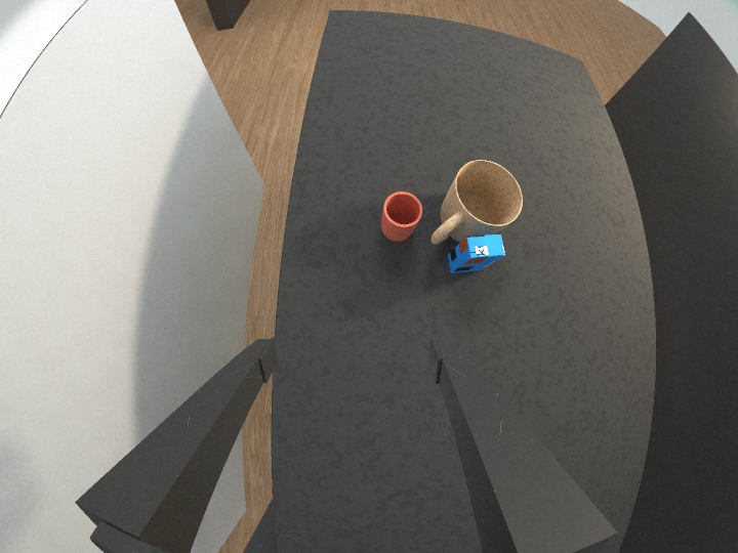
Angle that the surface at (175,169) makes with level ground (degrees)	90
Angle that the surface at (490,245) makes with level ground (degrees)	0
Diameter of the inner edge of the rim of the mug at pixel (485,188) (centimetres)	7.1
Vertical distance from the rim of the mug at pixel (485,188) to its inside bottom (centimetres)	6.5
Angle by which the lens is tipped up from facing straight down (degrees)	12
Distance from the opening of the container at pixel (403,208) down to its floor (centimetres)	4.3
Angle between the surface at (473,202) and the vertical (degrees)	90
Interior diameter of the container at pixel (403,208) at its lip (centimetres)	3.3
